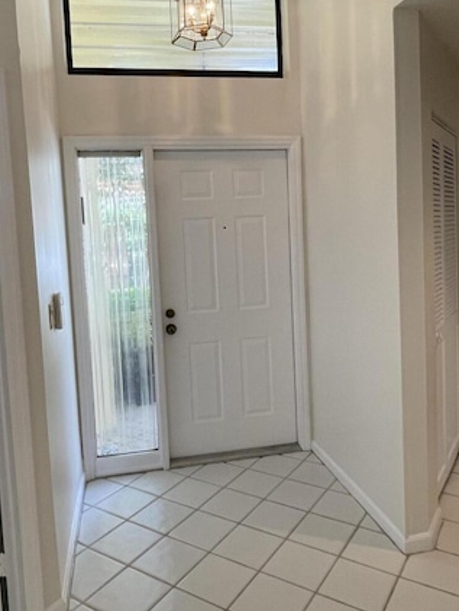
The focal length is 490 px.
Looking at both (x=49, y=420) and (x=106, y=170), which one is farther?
(x=106, y=170)

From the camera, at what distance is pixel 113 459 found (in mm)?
3178

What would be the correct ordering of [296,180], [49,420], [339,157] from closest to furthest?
1. [49,420]
2. [339,157]
3. [296,180]

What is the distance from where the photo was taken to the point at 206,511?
2.73 meters

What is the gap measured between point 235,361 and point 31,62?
210cm

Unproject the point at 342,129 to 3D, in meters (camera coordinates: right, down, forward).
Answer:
(0.60, -0.96, 2.57)

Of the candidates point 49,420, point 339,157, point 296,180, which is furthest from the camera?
point 296,180

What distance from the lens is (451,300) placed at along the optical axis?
2.96 m

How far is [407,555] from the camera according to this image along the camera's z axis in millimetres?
2343

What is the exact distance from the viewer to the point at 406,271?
7.22 feet

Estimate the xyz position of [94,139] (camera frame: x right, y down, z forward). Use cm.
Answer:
(-80, -100, 282)

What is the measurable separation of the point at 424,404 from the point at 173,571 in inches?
53.8

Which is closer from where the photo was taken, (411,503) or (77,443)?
(411,503)

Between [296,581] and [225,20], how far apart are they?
305 cm

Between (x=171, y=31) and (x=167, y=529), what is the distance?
284 centimetres

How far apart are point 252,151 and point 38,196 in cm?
155

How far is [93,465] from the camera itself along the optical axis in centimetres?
314

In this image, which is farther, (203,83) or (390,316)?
(203,83)

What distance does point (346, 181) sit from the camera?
102 inches

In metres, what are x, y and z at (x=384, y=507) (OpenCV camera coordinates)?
(0.76, 0.97, 2.52)

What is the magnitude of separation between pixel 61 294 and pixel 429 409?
193 centimetres

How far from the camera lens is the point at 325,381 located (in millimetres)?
3138

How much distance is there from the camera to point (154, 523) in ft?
8.71
